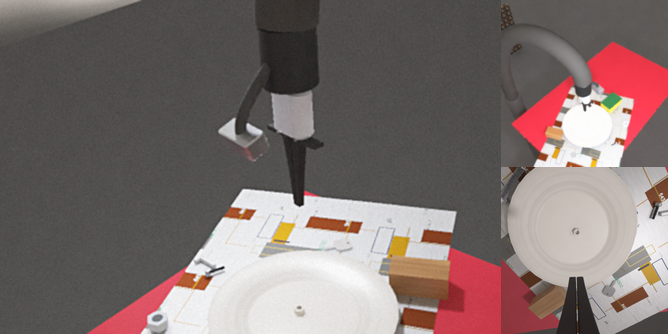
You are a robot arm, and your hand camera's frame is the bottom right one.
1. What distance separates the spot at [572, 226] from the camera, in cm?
approximately 26.3 cm
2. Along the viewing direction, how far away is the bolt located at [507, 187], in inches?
approximately 8.9 in
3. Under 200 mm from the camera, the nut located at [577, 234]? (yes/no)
no
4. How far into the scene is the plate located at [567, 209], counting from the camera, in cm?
approximately 25.3 cm
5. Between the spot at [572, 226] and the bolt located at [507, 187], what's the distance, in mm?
approximately 135 mm
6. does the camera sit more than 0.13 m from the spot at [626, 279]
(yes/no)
yes
